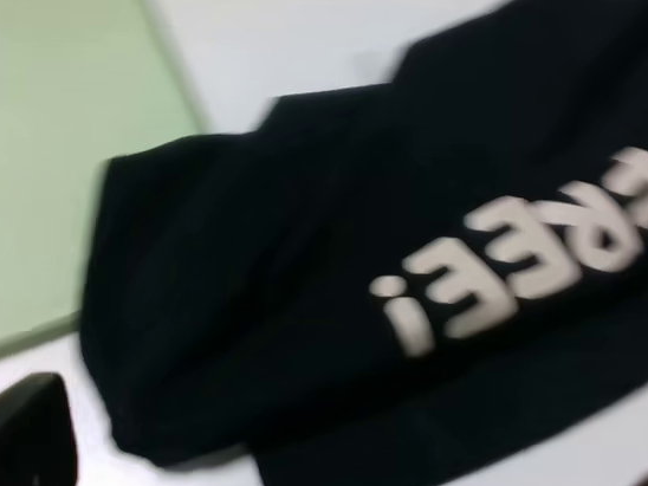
The depth of point (510, 467) is 0.334 metres.
The depth of point (253, 20) is 0.475 metres.
The depth of point (480, 474) is 0.332 metres.
